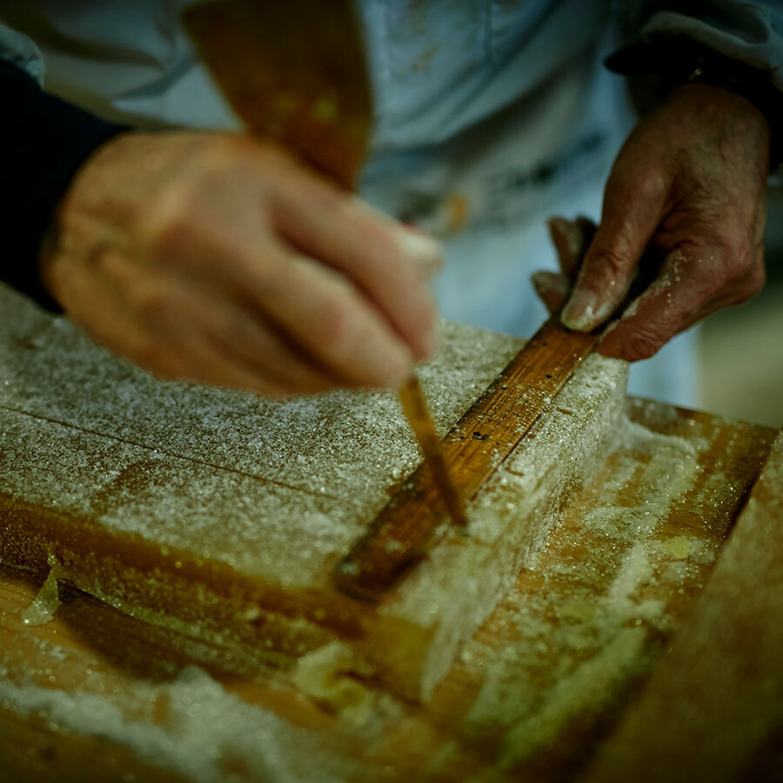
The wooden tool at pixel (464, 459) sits 31.9 cm from the camera.
